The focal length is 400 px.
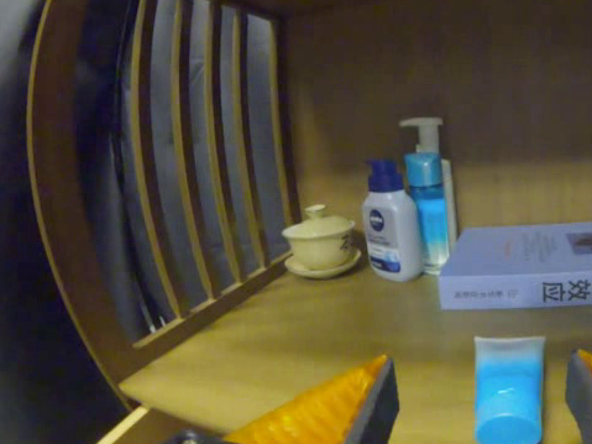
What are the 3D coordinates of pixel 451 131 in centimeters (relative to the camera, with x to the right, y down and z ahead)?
(17.5, -12.2, 43.3)

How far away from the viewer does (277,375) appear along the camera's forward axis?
276mm

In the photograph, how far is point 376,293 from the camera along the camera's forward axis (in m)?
0.389

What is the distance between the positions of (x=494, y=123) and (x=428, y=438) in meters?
0.384

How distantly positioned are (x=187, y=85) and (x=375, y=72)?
23.4cm

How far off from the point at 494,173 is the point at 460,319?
0.733ft

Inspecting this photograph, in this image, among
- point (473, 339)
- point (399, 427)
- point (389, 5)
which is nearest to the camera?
point (399, 427)

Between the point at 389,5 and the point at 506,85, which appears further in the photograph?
the point at 389,5

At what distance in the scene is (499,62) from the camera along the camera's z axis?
1.268 feet

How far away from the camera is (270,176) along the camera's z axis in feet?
1.712

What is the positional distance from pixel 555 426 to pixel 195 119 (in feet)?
1.428

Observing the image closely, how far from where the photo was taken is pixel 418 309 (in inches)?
13.04

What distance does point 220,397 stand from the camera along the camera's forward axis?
0.258 meters

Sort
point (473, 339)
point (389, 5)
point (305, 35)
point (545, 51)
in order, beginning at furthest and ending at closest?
point (305, 35), point (389, 5), point (545, 51), point (473, 339)

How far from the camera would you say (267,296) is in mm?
439

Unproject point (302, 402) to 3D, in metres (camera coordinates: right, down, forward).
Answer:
(-0.004, 0.065, 0.120)

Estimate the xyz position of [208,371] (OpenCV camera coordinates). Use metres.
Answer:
(-0.081, 0.129, 0.298)

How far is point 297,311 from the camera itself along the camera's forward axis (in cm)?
38.4

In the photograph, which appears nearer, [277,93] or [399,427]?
[399,427]

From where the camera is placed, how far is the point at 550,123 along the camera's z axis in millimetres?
373

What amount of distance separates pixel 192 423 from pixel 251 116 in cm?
40.0

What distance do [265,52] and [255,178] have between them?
0.199 m
